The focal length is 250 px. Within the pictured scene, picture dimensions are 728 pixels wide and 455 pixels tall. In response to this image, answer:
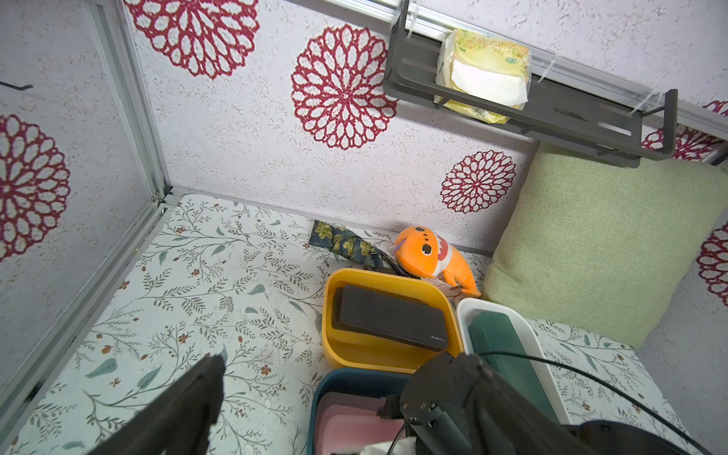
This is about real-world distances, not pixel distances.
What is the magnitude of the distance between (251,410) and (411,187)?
0.51 m

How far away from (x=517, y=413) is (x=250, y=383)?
0.41 meters

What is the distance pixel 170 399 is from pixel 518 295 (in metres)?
0.63

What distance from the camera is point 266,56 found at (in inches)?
17.31

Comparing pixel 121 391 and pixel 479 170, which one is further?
pixel 479 170

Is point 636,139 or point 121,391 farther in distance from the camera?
point 636,139

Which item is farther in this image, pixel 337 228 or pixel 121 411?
pixel 337 228

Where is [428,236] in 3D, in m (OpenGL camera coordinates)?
(0.175, -0.023, -0.542)

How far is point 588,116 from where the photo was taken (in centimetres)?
42.9

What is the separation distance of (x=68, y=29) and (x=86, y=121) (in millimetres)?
117

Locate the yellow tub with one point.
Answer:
[364, 347]

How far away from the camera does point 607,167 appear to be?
1.510ft

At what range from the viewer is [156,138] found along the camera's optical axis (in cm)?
53.7

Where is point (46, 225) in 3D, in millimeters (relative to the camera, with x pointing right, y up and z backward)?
(-441, 0, -373)

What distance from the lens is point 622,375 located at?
1.787 feet

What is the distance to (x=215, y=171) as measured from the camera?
1.941ft

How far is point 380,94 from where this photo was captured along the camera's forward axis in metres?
0.48

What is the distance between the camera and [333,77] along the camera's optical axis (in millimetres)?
462
